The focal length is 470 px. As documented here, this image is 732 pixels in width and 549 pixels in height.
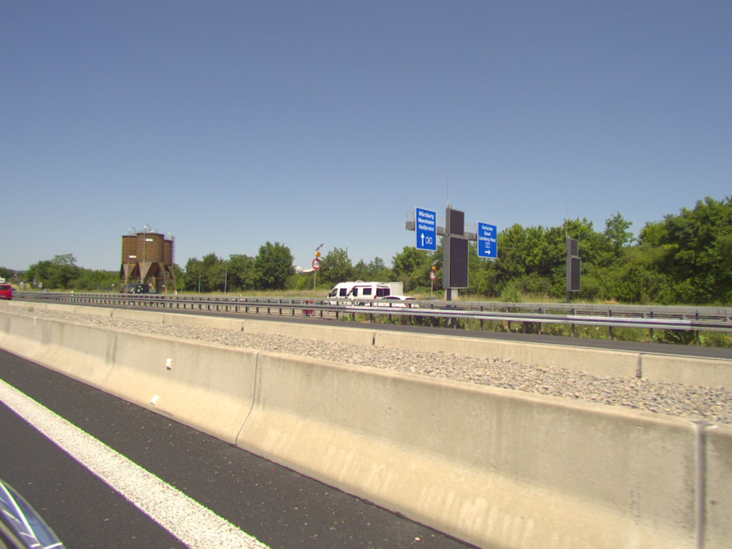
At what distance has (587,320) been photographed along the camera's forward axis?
16806 millimetres

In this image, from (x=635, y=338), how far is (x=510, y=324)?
17.1ft

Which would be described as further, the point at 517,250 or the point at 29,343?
the point at 517,250

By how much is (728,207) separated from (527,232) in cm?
2652

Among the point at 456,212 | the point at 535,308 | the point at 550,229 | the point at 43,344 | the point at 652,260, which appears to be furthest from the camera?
the point at 550,229

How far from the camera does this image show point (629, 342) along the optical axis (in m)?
14.9

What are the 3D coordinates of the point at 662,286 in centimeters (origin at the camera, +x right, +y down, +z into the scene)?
(2978, 120, 4561)

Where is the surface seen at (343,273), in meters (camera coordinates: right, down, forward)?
(-3.21, -0.11, 69.90)

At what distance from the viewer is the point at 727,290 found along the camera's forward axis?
1596 inches

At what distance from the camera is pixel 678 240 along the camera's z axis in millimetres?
46412

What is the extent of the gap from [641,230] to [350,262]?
4033 cm

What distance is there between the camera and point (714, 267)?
42013 mm

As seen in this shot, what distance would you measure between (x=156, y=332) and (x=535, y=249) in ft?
194

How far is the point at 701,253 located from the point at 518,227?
26.4m

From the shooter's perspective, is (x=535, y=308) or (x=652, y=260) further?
(x=652, y=260)

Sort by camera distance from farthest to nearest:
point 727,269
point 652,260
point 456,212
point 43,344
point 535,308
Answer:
point 652,260, point 727,269, point 456,212, point 535,308, point 43,344

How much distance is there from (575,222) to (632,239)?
28.7 feet

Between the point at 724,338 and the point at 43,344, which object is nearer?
the point at 43,344

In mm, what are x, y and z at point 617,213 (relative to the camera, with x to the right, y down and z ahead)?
(29934, -7014, 54105)

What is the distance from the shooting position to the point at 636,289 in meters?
47.4

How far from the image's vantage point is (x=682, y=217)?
4616 centimetres

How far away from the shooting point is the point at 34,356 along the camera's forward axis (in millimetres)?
9159

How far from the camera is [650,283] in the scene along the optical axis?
4651 cm
